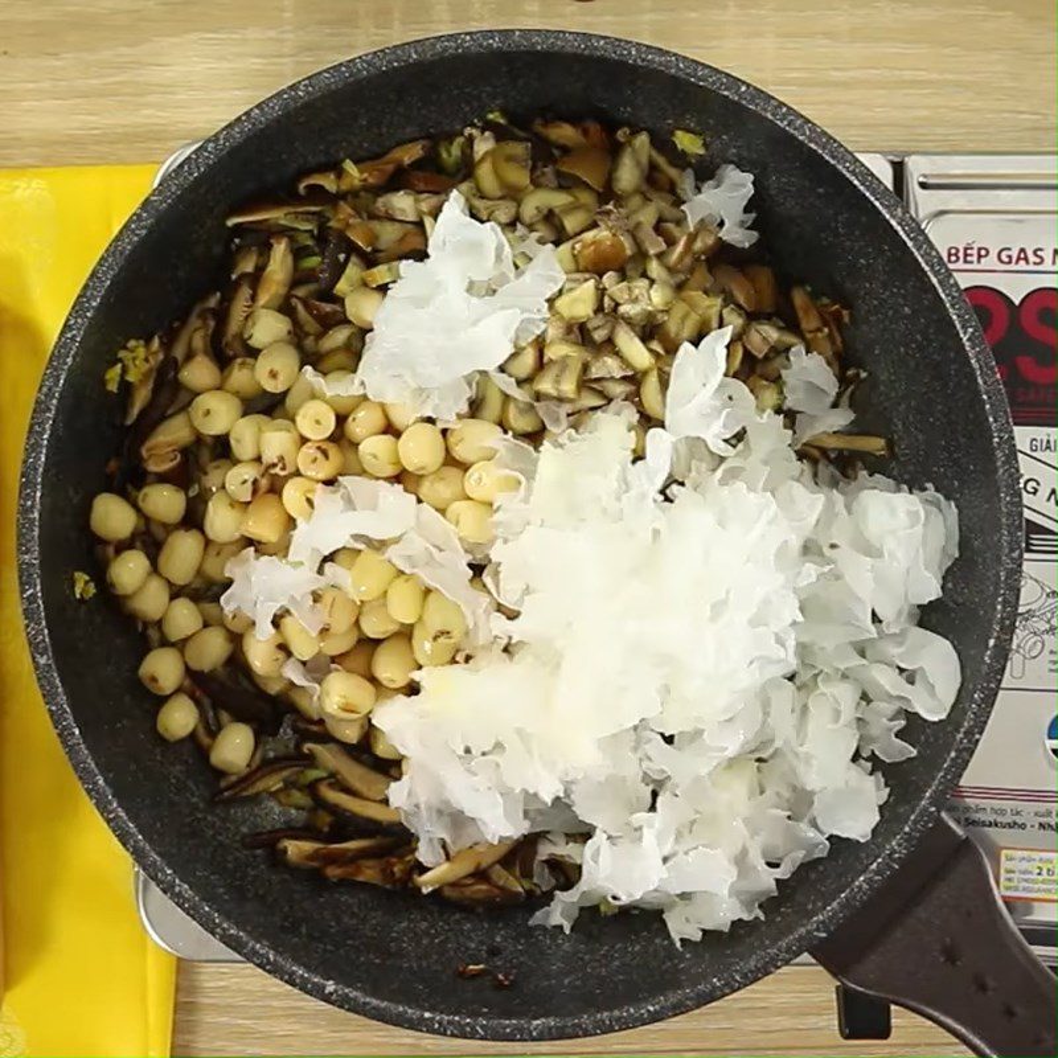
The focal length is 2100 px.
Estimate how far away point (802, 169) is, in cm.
59.8
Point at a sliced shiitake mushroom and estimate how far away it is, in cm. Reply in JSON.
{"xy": [463, 865], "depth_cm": 60.8}
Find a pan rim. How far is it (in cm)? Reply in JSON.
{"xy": [1001, 545], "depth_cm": 57.3}
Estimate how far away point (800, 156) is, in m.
0.593
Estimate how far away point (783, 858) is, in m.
0.598
